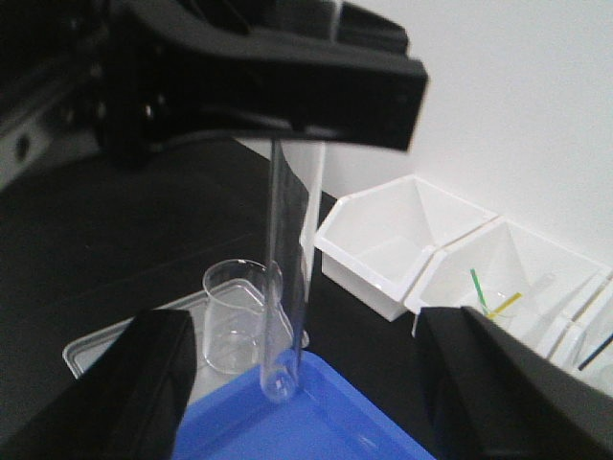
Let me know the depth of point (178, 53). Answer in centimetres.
Estimated at 10.3 cm.
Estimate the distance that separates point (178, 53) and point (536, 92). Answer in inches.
Best guess: 25.2 in.
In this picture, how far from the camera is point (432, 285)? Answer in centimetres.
Looks like 57.7 cm.
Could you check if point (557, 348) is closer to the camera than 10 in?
No
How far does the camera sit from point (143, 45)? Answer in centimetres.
Depth: 10.3 cm.
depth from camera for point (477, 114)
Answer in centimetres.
The depth is 69.4 cm.
